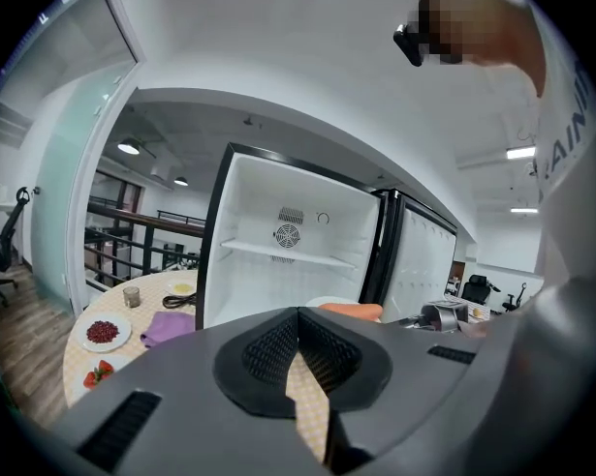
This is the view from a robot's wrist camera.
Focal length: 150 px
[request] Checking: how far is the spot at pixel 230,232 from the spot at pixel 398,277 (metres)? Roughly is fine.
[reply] 0.41 m.
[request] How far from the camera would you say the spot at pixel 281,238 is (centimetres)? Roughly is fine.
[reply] 45 cm.
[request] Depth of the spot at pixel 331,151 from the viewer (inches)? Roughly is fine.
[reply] 99 in.
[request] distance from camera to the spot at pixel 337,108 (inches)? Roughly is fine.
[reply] 40 in.
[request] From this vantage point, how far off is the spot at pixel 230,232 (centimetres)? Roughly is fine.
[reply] 33 cm.
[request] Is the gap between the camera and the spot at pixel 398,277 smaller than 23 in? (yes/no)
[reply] Yes.
